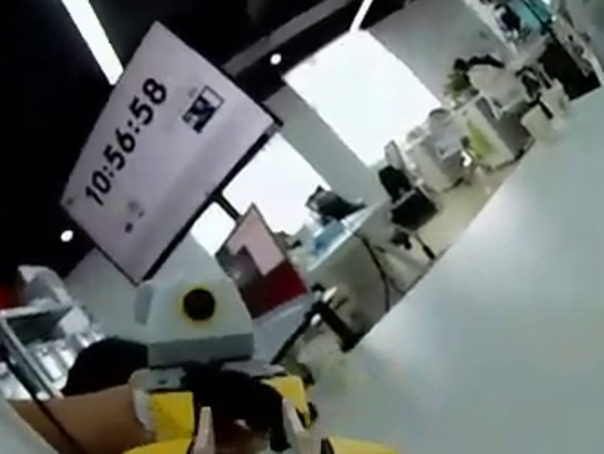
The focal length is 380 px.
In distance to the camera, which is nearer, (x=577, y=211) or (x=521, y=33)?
(x=577, y=211)

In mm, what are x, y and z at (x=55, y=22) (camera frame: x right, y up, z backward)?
(-1674, 1510, -2030)

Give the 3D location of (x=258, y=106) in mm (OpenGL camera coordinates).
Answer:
(-79, 232, -710)

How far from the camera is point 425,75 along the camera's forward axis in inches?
212.15

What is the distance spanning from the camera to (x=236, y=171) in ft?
2.56

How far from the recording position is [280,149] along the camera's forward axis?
514.4cm

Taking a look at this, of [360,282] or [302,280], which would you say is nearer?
[302,280]

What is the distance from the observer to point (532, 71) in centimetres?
299.0

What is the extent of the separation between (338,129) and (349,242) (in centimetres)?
335.4

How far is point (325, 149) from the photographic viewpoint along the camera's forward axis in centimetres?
521.6

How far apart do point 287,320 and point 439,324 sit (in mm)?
376

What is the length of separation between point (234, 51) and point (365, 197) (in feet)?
8.36

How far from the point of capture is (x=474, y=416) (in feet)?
1.06

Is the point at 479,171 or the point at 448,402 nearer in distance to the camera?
the point at 448,402

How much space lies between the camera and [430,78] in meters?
5.39

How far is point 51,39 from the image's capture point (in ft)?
6.97

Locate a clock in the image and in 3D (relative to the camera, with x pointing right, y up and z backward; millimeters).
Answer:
(149,149), at (-335, 178, -801)

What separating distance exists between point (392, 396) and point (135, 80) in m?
0.78

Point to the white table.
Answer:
(583, 429)
